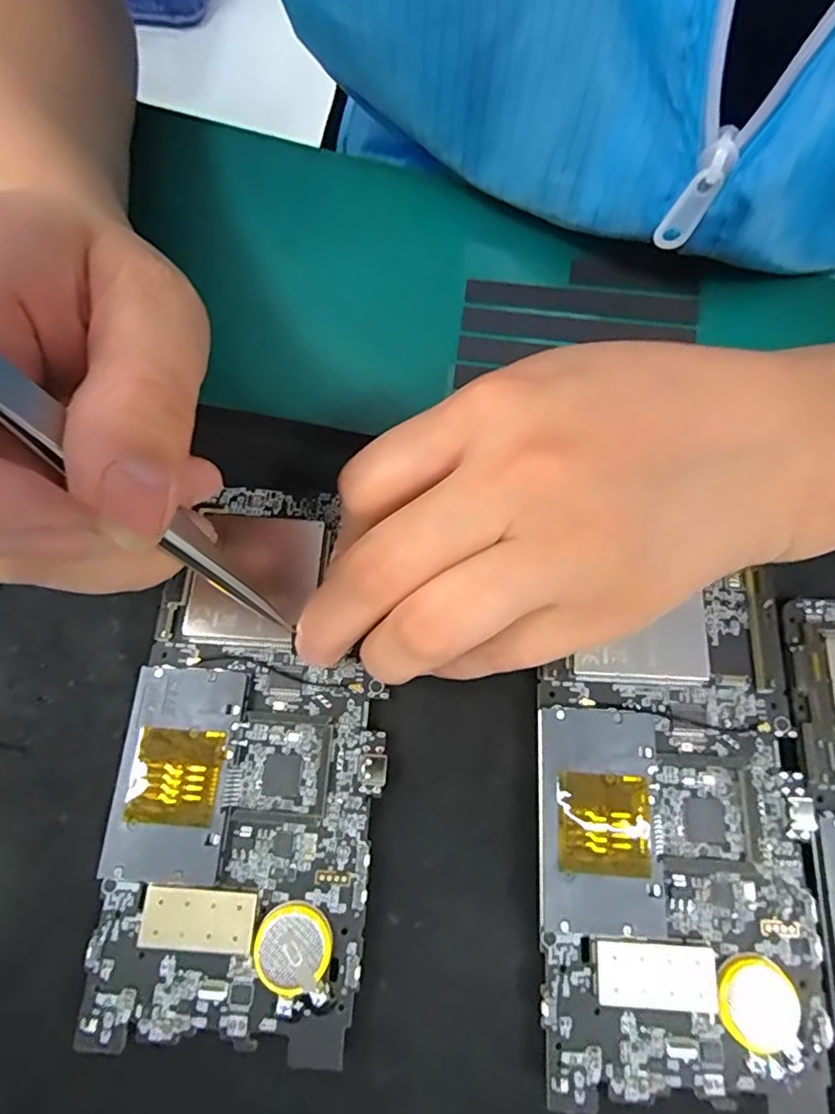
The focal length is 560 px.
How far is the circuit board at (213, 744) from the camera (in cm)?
16.7
